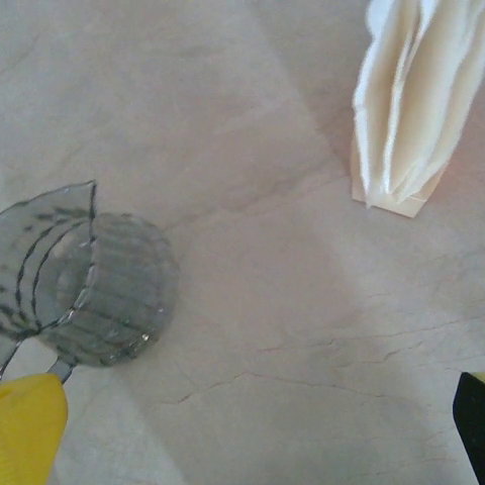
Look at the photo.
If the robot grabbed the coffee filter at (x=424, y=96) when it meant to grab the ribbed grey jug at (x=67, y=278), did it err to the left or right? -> right
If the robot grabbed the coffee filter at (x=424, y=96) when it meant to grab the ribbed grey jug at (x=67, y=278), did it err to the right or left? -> right
